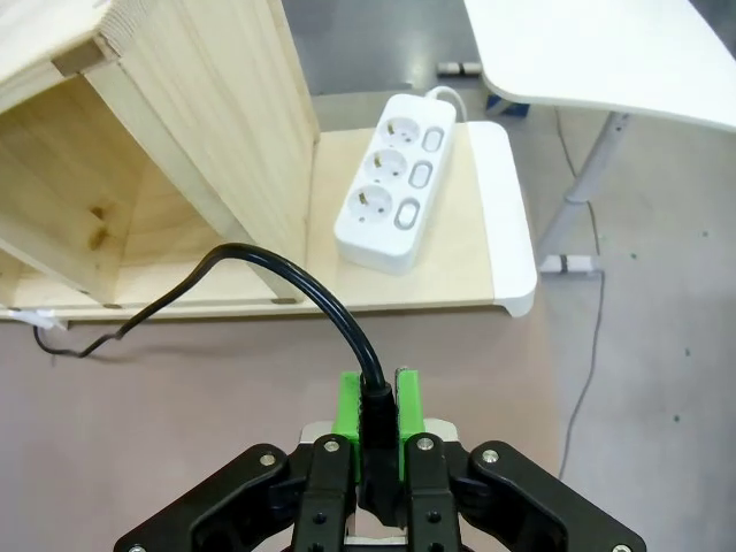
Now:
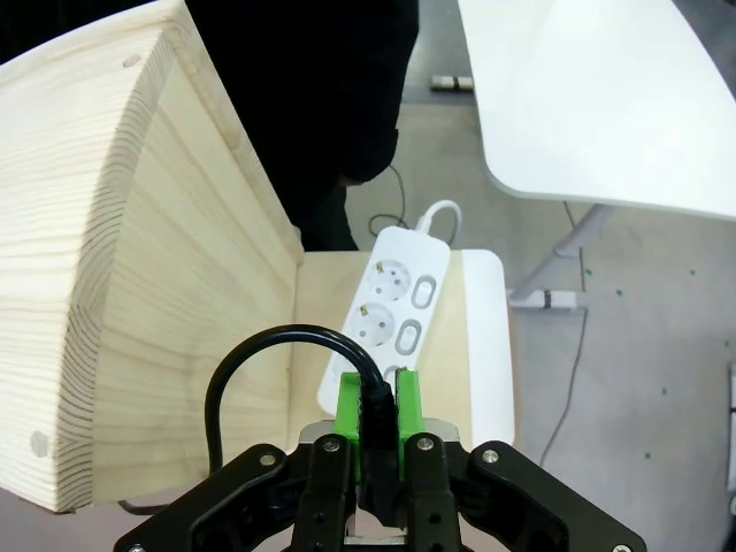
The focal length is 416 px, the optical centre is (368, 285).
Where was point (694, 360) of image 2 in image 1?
[715, 323]
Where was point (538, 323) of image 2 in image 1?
[557, 288]
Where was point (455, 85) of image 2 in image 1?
[461, 70]
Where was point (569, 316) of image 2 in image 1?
[587, 280]
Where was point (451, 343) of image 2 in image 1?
[463, 196]
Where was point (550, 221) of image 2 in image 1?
[561, 191]
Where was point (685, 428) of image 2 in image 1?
[713, 392]
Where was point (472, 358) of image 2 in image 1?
[485, 209]
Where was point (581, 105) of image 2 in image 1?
[570, 35]
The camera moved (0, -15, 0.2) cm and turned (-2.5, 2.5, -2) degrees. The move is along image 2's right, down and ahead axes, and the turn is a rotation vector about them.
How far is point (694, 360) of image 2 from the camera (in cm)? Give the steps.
Match in image 1: (715, 323)
Lens distortion: too large to triangulate
Depth by eye ≈ 120.5 cm
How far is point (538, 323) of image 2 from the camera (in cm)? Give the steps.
Match in image 1: (557, 288)
Lens distortion: too large to triangulate
Depth by eye ≈ 129.0 cm
